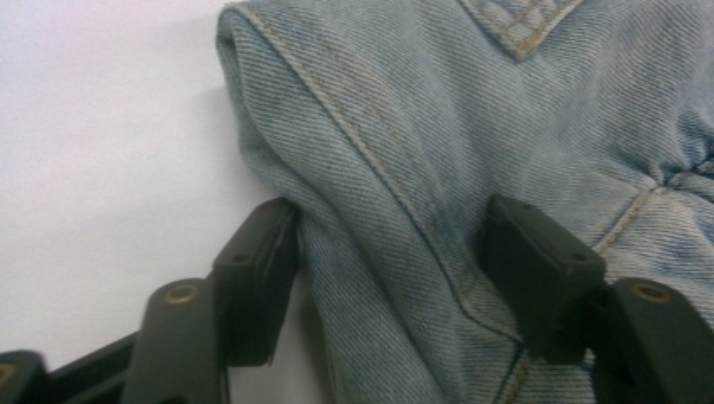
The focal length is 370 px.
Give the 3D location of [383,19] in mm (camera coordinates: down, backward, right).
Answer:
(-46, -91, 6)

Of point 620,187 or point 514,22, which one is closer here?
point 514,22

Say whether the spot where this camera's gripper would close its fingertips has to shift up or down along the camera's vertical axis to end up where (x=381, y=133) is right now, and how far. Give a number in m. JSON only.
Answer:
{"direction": "up", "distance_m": 0.023}

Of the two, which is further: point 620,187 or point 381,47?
point 620,187

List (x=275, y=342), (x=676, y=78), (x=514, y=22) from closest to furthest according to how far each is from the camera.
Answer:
(x=275, y=342) < (x=514, y=22) < (x=676, y=78)

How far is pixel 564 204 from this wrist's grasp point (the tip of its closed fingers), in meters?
0.062

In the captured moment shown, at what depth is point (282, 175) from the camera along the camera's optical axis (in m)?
0.088

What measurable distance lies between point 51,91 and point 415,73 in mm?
122

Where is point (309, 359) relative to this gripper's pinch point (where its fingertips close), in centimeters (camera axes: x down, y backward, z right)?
(4.5, -0.8, -2.6)

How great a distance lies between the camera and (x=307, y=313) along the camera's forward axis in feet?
0.362

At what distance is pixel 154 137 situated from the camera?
5.06 inches

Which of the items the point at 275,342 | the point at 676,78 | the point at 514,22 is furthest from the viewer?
the point at 676,78

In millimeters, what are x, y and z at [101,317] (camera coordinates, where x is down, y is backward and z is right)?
(35, -111, -78)

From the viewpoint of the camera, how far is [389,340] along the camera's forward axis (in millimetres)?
85

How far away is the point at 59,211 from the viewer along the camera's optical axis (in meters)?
0.115

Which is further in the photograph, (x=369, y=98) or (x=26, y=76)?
(x=26, y=76)

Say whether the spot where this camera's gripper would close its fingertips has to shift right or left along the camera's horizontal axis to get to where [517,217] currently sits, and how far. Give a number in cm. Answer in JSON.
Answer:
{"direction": "right", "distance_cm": 2.9}

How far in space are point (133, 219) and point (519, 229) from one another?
0.385 feet

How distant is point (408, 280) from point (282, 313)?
3.0cm

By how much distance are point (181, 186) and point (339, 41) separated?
0.078 metres

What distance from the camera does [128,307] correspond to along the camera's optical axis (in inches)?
4.49

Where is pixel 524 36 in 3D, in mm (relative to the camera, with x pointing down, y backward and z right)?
(-47, -104, 48)

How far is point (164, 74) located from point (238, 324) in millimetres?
107

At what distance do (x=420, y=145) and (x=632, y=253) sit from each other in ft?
0.256

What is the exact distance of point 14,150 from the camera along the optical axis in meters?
0.115

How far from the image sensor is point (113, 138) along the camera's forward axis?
0.125 metres

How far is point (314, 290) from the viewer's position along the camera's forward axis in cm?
8.9
